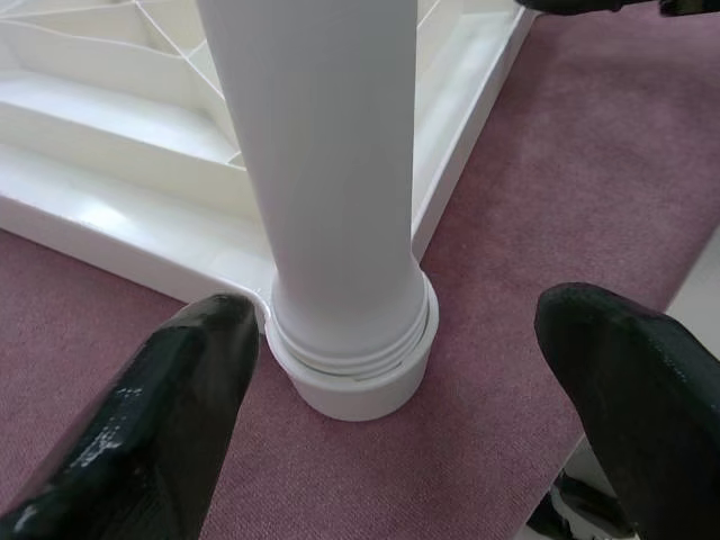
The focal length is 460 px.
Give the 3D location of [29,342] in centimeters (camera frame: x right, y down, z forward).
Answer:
(-13.3, 3.0, 18.2)

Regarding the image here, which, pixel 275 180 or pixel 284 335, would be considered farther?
pixel 284 335

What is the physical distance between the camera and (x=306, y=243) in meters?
0.104

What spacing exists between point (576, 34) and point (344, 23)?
0.982ft

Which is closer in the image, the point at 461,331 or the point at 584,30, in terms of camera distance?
the point at 461,331

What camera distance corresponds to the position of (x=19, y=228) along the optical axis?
0.709ft

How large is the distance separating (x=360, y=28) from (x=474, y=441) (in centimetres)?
12.8

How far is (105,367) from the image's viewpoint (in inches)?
6.76

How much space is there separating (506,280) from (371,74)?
0.132 meters

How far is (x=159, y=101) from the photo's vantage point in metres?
0.266

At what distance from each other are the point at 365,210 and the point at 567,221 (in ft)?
0.478

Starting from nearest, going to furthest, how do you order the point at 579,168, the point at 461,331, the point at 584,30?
1. the point at 461,331
2. the point at 579,168
3. the point at 584,30

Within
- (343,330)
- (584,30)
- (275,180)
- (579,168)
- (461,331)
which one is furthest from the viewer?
(584,30)

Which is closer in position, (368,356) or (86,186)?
(368,356)

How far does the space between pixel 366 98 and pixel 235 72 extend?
0.076 feet

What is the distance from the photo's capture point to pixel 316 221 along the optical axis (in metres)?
0.097

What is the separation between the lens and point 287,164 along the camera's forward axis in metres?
0.089

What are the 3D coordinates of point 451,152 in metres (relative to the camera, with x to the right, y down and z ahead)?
(0.037, -0.049, 0.193)

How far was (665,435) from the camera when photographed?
0.065 meters

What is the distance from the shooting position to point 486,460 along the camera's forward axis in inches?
5.78

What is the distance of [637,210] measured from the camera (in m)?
0.210

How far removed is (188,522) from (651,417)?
0.071 metres

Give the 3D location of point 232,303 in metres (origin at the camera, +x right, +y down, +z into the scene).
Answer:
(-0.026, 0.007, 0.093)
